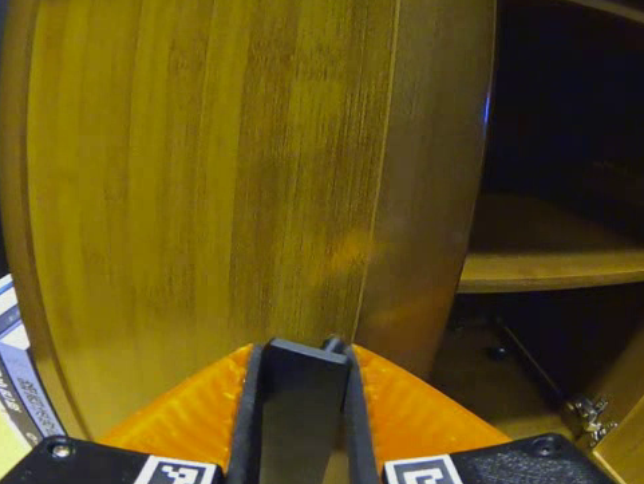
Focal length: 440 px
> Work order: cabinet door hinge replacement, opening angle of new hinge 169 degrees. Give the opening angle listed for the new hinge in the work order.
The new hinge's listed opening angle is 169 degrees.
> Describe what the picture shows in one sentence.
A gripper with orange fingers and black-and-white markers is held up to a wood-grain panel, beside a dark cabinet interior with a shelf and a metal hinge.
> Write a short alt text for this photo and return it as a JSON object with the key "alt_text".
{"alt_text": "Fisheye view of a gripper with orange fingers in front of a wooden cabinet with open, dark shelves on the right"}
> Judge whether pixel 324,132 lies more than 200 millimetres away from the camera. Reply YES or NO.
NO
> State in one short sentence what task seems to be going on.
The gripper seems to be opening or closing a wooden cabinet door.
